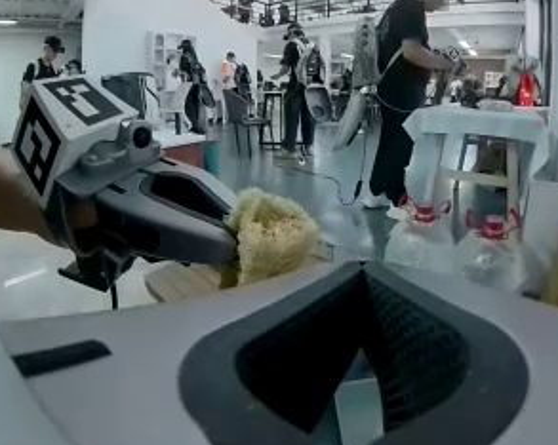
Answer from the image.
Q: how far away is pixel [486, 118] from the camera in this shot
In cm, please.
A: Roughly 93cm
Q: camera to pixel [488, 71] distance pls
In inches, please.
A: Roughly 140in
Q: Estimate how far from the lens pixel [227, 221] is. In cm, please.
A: Roughly 21cm
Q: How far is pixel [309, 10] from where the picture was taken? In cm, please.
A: Roughly 510cm
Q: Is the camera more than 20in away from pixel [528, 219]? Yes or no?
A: Yes
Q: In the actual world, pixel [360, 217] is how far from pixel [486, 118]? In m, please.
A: Roughly 1.15m
